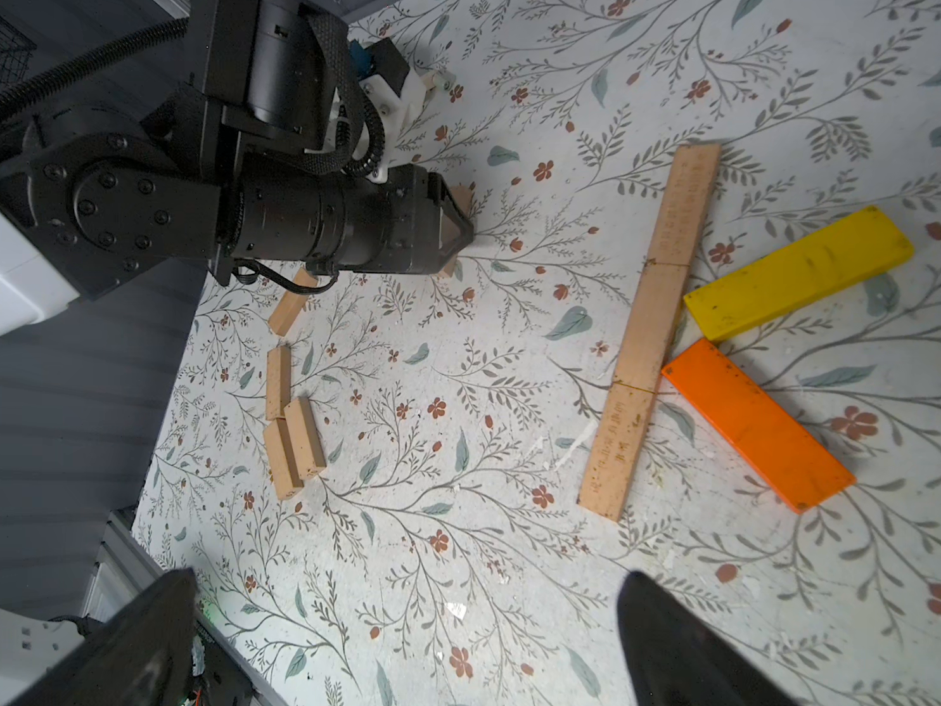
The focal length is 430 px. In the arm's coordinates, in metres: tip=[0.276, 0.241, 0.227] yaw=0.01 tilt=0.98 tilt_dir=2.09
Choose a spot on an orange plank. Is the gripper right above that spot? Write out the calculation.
Orange plank: at (758, 424)
Going straight down, the gripper lands at: (616, 549)
Error right in the image ≈ 0.082 m
Error up in the image ≈ 0.060 m
Image right, in the arm's axes = (cos(yaw), sin(yaw)) = (cos(0.01), sin(0.01)) = (1.000, 0.010)
Image up, in the arm's axes = (-sin(yaw), cos(yaw)) = (-0.010, 1.000)
Move = error right × image right + error up × image up = 0.082 × (1.000, 0.010) + 0.060 × (-0.010, 1.000) = (0.081, 0.061) m
Goal = tip + move = (0.276, 0.241) + (0.081, 0.061) = (0.357, 0.302) m
Length of the move = √(0.081² + 0.061²) = 0.101 m
Lined up (within 0.02 m)? 0.101 ≥ 0.02, so no
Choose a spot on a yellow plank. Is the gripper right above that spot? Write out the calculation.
Yellow plank: at (800, 272)
Going straight down, the gripper lands at: (616, 549)
Error right in the image ≈ 0.114 m
Error up in the image ≈ 0.132 m
Image right, in the arm's axes = (cos(yaw), sin(yaw)) = (cos(0.01), sin(0.01)) = (1.000, 0.010)
Image up, in the arm's axes = (-sin(yaw), cos(yaw)) = (-0.010, 1.000)
Move = error right × image right + error up × image up = 0.114 × (1.000, 0.010) + 0.132 × (-0.010, 1.000) = (0.113, 0.133) m
Goal = tip + move = (0.276, 0.241) + (0.113, 0.133) = (0.389, 0.374) m
Length of the move = √(0.113² + 0.133²) = 0.175 m
Lined up (within 0.02 m)? 0.175 ≥ 0.02, so no
